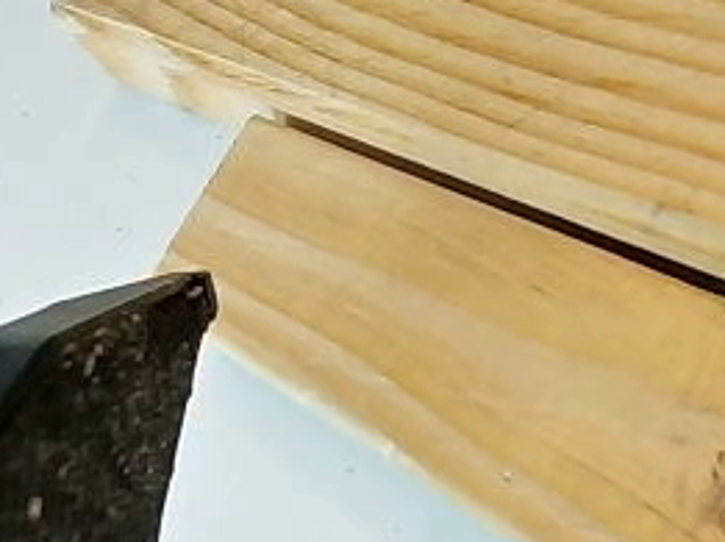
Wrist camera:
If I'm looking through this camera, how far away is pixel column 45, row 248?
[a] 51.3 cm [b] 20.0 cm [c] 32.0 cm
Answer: b
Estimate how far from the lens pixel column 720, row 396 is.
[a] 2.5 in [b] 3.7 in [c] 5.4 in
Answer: b
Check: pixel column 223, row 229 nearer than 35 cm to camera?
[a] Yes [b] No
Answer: a
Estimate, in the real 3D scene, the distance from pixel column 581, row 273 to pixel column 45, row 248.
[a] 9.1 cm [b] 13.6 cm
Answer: b
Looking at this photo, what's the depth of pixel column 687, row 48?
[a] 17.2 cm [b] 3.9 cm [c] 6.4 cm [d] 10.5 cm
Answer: d
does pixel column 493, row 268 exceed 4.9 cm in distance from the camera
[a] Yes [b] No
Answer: a
